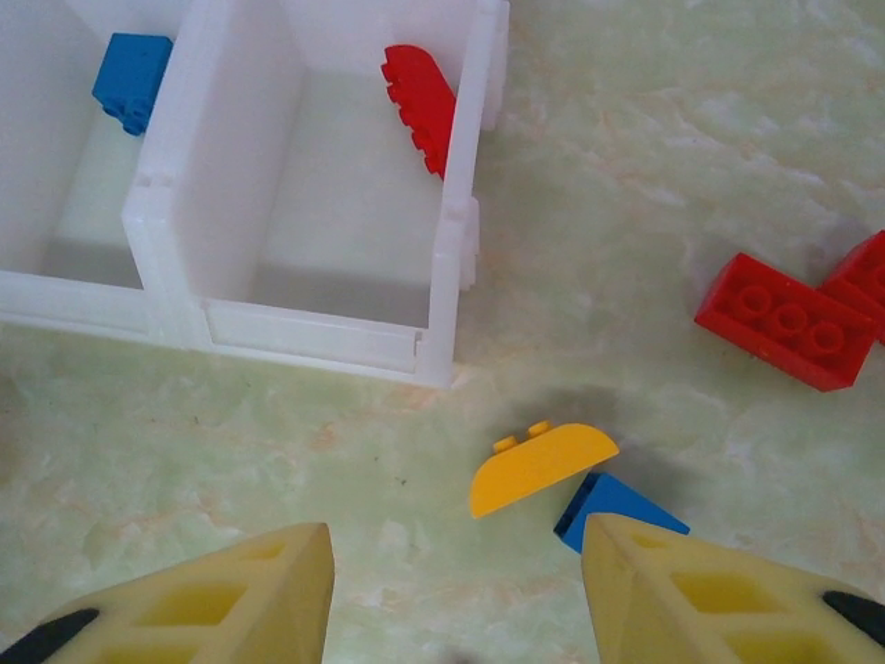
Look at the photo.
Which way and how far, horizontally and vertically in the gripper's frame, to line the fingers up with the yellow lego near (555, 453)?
Right 0.042 m, down 0.061 m
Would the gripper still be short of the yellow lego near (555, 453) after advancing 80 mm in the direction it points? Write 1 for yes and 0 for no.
1
